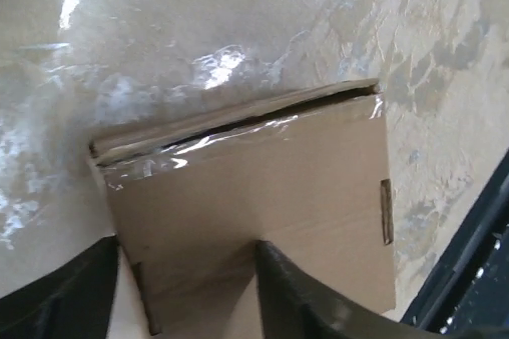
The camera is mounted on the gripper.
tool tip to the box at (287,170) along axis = 17 millimetres.
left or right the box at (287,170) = Right.
